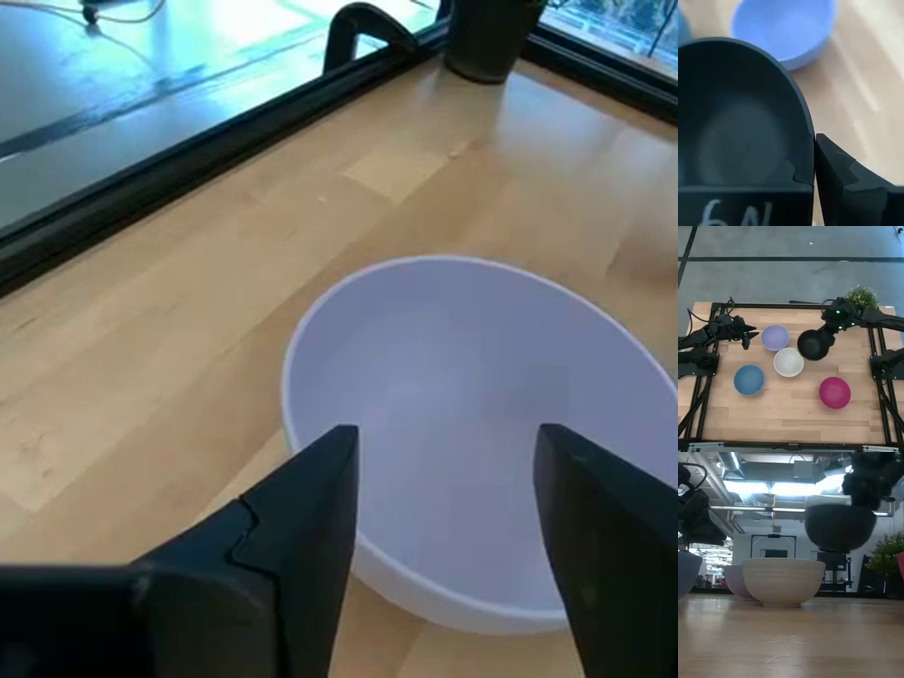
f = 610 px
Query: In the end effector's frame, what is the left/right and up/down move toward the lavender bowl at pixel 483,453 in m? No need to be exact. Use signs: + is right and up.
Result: +0.03, -0.09
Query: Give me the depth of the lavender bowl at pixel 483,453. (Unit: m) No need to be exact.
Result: 0.29
